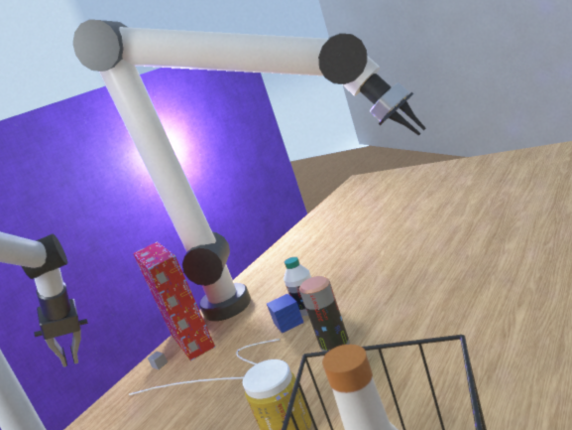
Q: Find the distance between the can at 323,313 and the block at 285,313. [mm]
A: 162 millimetres.
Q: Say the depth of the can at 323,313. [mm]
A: 818 millimetres.
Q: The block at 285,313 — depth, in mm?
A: 964 millimetres.
